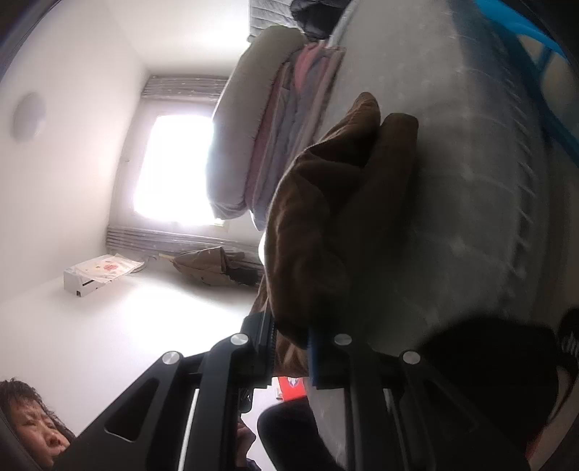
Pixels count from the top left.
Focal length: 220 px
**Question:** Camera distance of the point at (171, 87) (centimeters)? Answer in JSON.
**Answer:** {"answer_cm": 225.4}

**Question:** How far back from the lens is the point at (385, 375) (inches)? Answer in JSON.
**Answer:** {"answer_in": 2.5}

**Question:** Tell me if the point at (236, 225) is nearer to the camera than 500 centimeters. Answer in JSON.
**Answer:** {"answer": true}

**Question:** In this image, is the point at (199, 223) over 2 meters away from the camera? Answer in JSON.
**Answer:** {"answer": true}

